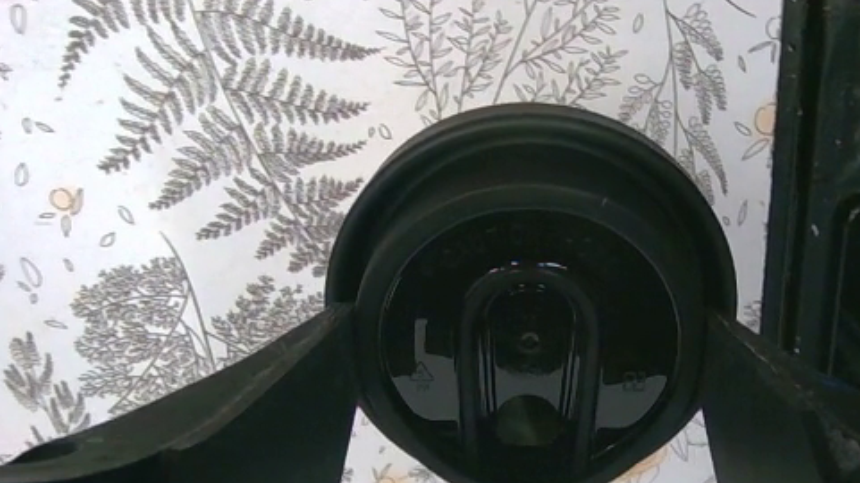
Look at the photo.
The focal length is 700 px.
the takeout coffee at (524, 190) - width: 8.2 centimeters
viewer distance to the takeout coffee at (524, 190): 12.3 centimeters
